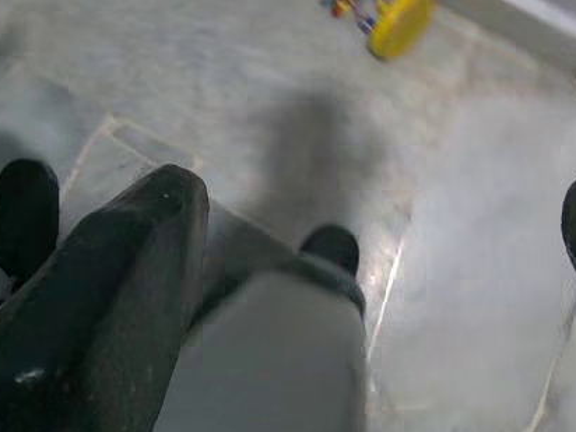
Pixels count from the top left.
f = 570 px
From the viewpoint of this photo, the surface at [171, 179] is 9.6 centimeters away.
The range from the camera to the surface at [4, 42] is 67.8 centimeters.
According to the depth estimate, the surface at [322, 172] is 63.5 centimeters from the camera.
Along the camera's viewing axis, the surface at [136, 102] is 65.9 centimeters out.
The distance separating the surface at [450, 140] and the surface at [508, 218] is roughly 10.7 centimeters.
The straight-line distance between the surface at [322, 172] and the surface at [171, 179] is 54.3 centimeters.
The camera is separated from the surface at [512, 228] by 61.4 centimeters.
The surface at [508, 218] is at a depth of 61.4 centimeters.
